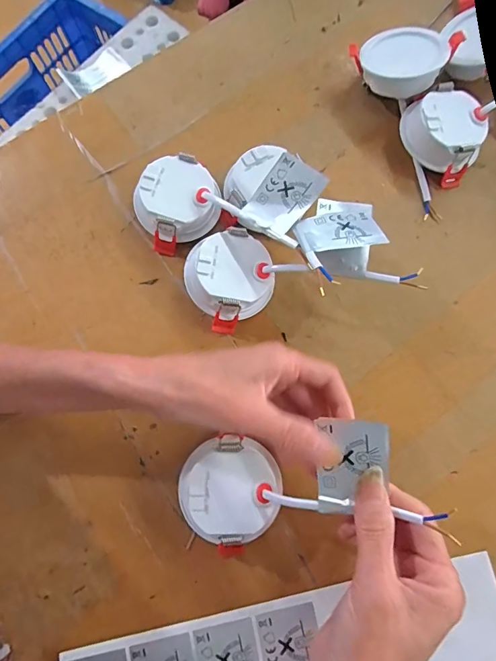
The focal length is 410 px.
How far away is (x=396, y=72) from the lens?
0.350m

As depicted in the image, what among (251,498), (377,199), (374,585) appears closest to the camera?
(374,585)

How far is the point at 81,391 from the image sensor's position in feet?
0.820

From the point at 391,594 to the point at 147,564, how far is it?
17.0cm

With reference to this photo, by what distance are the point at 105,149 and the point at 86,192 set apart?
45 mm

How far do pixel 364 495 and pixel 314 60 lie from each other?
1.235 ft

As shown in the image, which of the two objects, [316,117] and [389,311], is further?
[316,117]

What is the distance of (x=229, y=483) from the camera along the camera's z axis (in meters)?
0.277

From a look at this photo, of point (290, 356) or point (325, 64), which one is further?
point (325, 64)

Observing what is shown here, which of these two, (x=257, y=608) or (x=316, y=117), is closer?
(x=257, y=608)

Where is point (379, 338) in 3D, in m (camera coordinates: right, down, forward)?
(0.105, 0.006, 0.330)

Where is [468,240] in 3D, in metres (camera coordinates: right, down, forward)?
(0.186, -0.076, 0.349)

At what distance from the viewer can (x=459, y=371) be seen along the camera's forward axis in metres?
0.322

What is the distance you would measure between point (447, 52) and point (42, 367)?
0.397 m

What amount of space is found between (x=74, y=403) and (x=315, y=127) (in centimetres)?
31.0

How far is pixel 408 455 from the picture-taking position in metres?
0.308

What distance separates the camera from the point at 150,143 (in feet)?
1.237

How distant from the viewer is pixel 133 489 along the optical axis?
30.5cm

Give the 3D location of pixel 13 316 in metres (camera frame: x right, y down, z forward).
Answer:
(-0.196, -0.011, 0.344)

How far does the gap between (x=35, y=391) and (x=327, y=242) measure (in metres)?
0.210

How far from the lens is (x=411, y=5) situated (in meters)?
0.408

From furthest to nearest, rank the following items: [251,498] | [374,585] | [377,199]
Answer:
[377,199] > [251,498] > [374,585]

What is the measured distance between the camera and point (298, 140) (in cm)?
37.6
